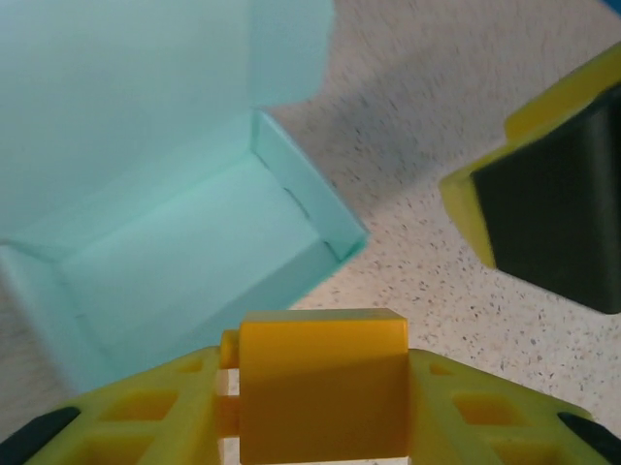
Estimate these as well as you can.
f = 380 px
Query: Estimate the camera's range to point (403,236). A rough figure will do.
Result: 25 cm
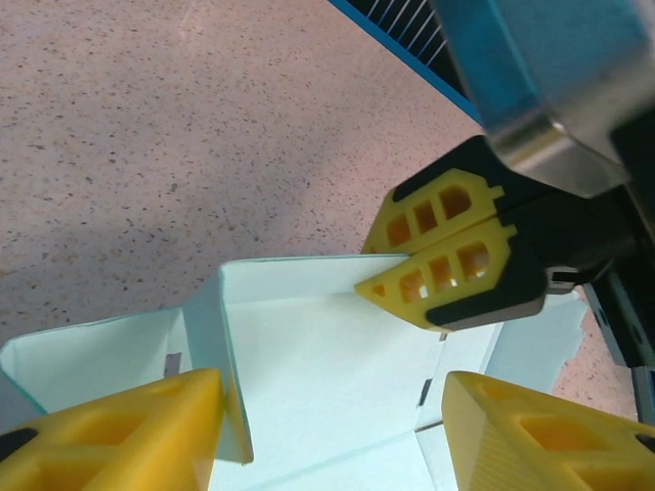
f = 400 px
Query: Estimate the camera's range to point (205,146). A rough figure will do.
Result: 28 cm
